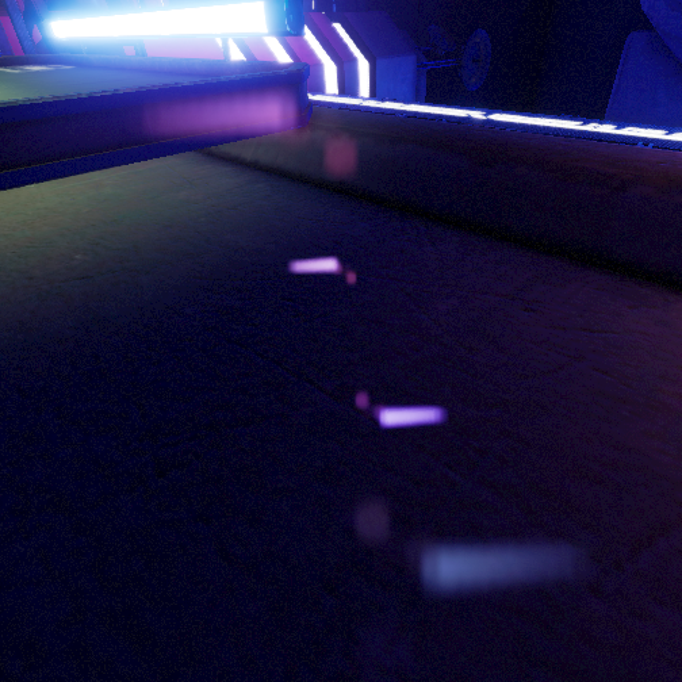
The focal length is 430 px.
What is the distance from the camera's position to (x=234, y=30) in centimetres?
418

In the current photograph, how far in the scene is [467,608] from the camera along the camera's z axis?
98 centimetres

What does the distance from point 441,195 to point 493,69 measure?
45.6 m

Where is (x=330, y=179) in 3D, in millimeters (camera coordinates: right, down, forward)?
(-76, -1303, 3451)

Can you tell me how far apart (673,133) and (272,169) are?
25.0 ft

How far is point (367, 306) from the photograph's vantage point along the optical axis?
2013 mm

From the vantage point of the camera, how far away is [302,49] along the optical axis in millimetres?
21241

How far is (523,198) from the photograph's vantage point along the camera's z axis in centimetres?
250

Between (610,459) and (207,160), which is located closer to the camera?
(610,459)

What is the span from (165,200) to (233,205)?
0.58 m

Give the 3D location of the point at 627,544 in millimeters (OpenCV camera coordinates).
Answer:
(714, 506, 1066)

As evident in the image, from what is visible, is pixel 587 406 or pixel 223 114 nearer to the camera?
pixel 587 406

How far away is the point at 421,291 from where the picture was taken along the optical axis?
210 centimetres

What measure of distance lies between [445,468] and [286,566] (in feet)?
1.69

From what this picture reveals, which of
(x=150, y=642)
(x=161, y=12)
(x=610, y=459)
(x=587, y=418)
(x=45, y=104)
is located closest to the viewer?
(x=150, y=642)

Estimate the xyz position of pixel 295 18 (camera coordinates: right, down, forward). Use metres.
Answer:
(-0.38, -2.76, 3.65)

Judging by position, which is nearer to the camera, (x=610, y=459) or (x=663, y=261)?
(x=610, y=459)

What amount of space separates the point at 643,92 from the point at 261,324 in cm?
2100

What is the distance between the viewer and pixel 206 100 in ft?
9.76

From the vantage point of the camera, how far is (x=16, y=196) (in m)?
3.63

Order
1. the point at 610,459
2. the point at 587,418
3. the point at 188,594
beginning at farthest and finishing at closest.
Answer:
the point at 587,418, the point at 610,459, the point at 188,594

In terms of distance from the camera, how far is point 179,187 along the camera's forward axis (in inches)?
144

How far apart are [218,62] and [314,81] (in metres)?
19.7
